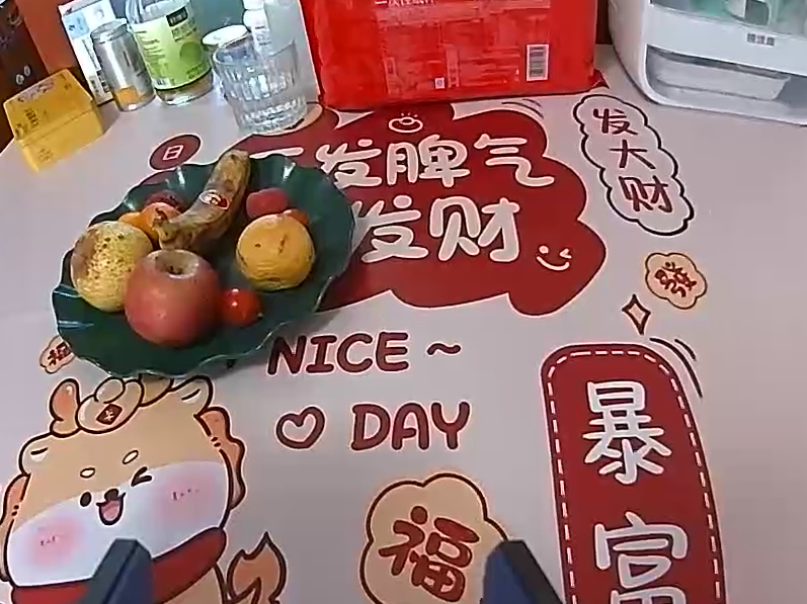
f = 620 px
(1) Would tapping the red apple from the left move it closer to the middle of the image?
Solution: yes
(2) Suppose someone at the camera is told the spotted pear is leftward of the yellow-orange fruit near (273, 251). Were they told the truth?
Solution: yes
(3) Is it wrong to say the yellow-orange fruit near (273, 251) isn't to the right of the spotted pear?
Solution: yes
